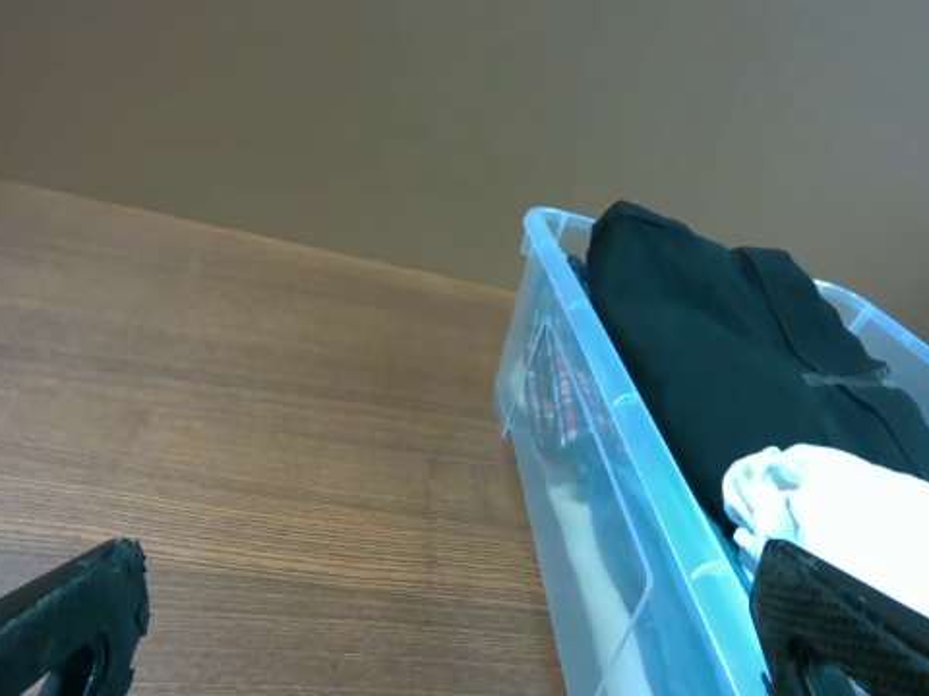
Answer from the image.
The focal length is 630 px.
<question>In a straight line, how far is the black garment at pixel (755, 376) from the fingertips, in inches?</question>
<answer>about 11.3 inches</answer>
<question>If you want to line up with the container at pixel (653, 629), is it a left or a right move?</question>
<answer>right</answer>
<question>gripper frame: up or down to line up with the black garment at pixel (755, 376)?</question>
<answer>down</answer>
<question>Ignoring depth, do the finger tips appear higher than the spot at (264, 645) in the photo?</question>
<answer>yes</answer>
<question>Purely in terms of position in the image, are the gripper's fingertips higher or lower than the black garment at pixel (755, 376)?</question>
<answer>lower</answer>
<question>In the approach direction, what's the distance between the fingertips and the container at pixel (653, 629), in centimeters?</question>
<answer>about 7.6 centimeters</answer>
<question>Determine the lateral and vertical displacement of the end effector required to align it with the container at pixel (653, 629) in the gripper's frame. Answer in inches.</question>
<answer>right 2.6 inches, down 4.1 inches</answer>
